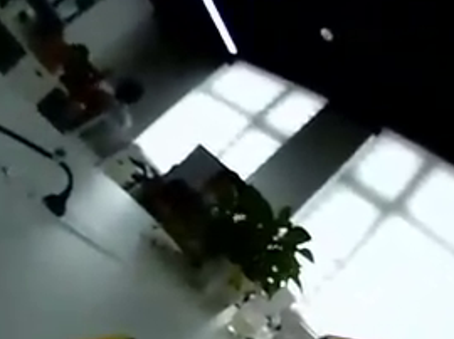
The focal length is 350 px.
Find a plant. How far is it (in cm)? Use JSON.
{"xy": [251, 235], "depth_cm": 102.6}
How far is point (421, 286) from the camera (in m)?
2.165
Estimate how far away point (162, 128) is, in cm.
423.5
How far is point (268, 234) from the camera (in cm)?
103.5
